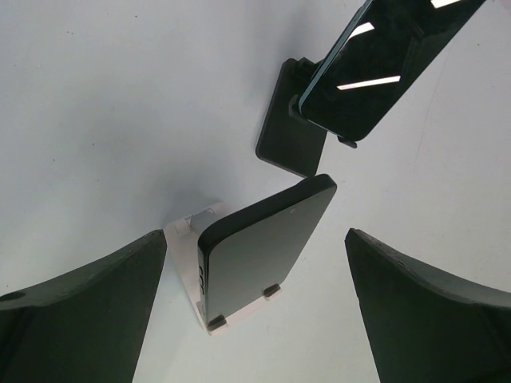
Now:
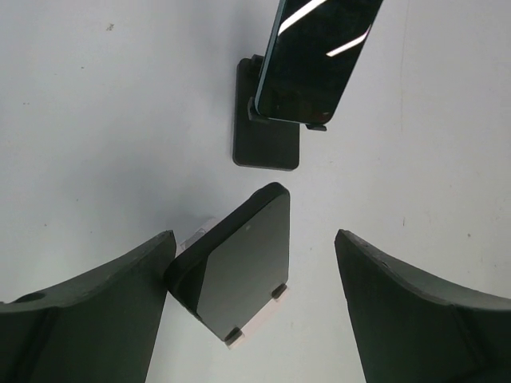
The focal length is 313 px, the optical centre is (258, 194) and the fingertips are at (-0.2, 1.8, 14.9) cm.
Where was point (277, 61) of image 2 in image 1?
[336, 67]
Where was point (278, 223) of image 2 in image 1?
[313, 216]
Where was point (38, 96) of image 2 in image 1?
[84, 29]
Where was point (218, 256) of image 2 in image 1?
[249, 234]
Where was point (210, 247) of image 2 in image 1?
[249, 222]
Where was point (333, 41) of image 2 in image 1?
[392, 66]
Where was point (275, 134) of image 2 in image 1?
[302, 138]
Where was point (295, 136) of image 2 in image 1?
[320, 145]
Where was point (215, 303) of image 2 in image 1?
[222, 281]
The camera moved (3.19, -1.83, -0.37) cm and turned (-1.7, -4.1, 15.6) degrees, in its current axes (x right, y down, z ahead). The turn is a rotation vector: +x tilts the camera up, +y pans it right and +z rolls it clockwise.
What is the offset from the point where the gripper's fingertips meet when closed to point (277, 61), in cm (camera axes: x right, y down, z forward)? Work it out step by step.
Match in image 1: (336, 67)
Lens distortion: small
Corrected for the turn = (336, 67) rotated by (1.7, 4.1, -15.6) degrees = (321, 34)
Parallax in x = 321 - 277 = 44 px
Pixels from centre = 321 - 258 = 63 px
Depth = (focal length × move right - pixels from centre × move ahead) / parallax = (313 × 3.19 - 63 × (-0.37)) / 44 = (998.47 - (-23.31)) / 44 = 1021.78 / 44 = 23.2 cm
Right of the camera = (x - centre x) × depth / focal length = (277 - 258) × 23.2 / 313 = 1.4 cm
Down from the camera = (y - centre y) × depth / focal length = (61 - 194) × 23.2 / 313 = -9.9 cm
From the fingertips = (right, down, depth) - fingertips = (1.4, -9.9, 23.2) - (-0.2, 1.8, 14.9) = (1.6, -11.7, 8.3) cm
Between the fingers? no
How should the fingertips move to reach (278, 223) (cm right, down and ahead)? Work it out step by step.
Match in image 1: (313, 216)
Lens distortion: small
Corrected for the turn = (313, 216) rotated by (1.7, 4.1, -15.6) degrees = (339, 188)
Parallax in x = 339 - 278 = 61 px
Pixels from centre = 339 - 258 = 81 px
Depth = (focal length × move right - pixels from centre × move ahead) / parallax = (313 × 3.19 - 81 × (-0.37)) / 61 = (998.47 - (-29.97)) / 61 = 1028.44 / 61 = 16.9 cm
Right of the camera = (x - centre x) × depth / focal length = (278 - 258) × 16.9 / 313 = 1.1 cm
Down from the camera = (y - centre y) × depth / focal length = (223 - 194) × 16.9 / 313 = 1.6 cm
From the fingertips = (right, down, depth) - fingertips = (1.1, 1.6, 16.9) - (-0.2, 1.8, 14.9) = (1.3, -0.2, 2.0) cm
Between the fingers? maybe
